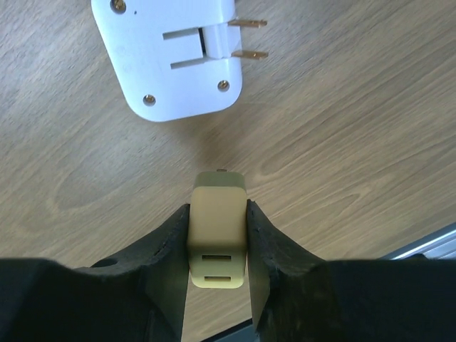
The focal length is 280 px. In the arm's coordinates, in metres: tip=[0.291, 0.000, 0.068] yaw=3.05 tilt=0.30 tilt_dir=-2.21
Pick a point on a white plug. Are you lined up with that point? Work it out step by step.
White plug: at (174, 50)
Going straight down, the gripper lands at: (219, 209)
Offset right in the picture ≈ -0.014 m
Offset up in the picture ≈ 0.075 m
Picture right, in the arm's axes = (cos(yaw), sin(yaw)) = (cos(3.05), sin(3.05)) = (-0.996, 0.091)
Picture up, in the arm's axes = (-sin(yaw), cos(yaw)) = (-0.091, -0.996)
Move = offset right * picture right + offset up * picture up = -0.014 * (-0.996, 0.091) + 0.075 * (-0.091, -0.996) = (0.007, -0.076) m
Target = tip + move = (0.291, 0.000) + (0.007, -0.076) = (0.298, -0.076) m
Length of the move = sqrt(0.007^2 + (-0.076)^2) = 0.076 m
Lined up (within 0.02 m)? 0.076 >= 0.02, so no
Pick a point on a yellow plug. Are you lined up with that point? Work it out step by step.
Yellow plug: at (217, 226)
Going straight down, the gripper lands at: (219, 209)
Offset right in the picture ≈ -0.003 m
Offset up in the picture ≈ 0.012 m, ignoring height (the point only appears below the landing spot because of the viewpoint)
Picture right, in the arm's axes = (cos(yaw), sin(yaw)) = (cos(3.05), sin(3.05)) = (-0.996, 0.091)
Picture up, in the arm's axes = (-sin(yaw), cos(yaw)) = (-0.091, -0.996)
Move = offset right * picture right + offset up * picture up = -0.003 * (-0.996, 0.091) + 0.012 * (-0.091, -0.996) = (0.002, -0.012) m
Target = tip + move = (0.291, 0.000) + (0.002, -0.012) = (0.293, -0.012) m
Length of the move = sqrt(0.002^2 + (-0.012)^2) = 0.012 m
Lined up (within 0.02 m)? 0.012 < 0.02, so yes
